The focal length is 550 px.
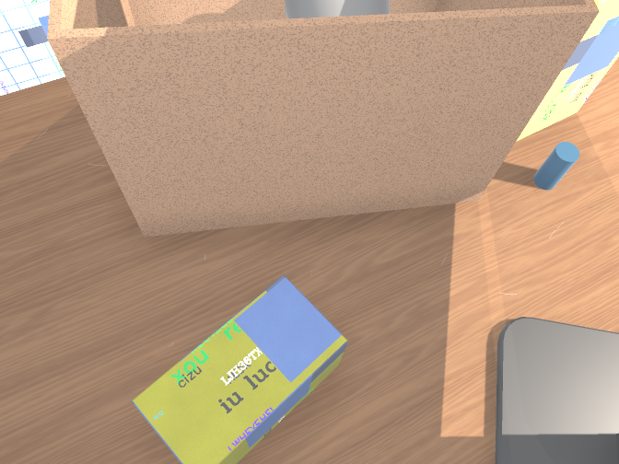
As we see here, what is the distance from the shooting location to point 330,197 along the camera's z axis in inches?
18.11

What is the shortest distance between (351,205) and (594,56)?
245mm

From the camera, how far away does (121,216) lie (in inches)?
18.96

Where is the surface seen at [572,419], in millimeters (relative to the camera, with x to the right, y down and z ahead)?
(201, 143, 411)

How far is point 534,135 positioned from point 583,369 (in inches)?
9.36

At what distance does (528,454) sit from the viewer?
15.69 inches

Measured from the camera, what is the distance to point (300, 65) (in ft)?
1.04

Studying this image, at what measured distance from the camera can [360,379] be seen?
428 millimetres

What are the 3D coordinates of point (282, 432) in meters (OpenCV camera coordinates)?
(-0.020, 0.148, 0.408)

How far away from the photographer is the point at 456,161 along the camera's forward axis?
1.436 feet

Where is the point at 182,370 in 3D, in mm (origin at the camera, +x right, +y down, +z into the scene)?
(-80, 88, 354)

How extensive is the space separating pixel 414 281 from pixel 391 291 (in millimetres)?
23

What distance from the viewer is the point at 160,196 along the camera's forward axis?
0.42 metres

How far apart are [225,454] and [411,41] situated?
266 mm

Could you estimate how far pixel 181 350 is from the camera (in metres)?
0.43

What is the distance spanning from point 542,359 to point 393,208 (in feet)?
0.58

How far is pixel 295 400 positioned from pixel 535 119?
0.34 metres

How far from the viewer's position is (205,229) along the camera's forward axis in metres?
0.48
